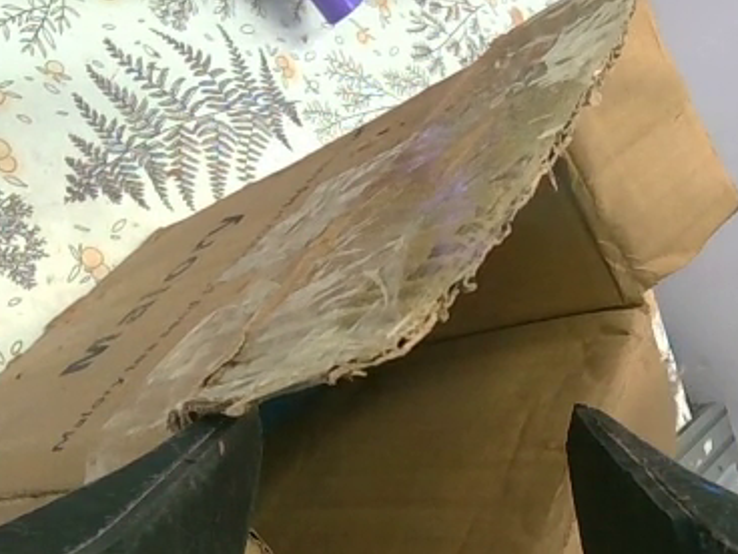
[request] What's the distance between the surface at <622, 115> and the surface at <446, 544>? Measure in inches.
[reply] Around 5.3 inches
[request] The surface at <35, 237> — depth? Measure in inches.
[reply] Around 13.9 inches
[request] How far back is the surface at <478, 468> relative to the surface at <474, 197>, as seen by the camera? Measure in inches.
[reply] Around 3.9 inches
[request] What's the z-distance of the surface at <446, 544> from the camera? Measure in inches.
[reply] Around 8.6 inches
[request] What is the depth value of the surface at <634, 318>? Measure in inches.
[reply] Around 9.3 inches
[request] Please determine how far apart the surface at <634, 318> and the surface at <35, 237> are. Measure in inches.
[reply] Around 10.1 inches
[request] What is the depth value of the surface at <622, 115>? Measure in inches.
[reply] Around 9.0 inches
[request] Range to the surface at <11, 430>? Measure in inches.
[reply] Around 9.3 inches
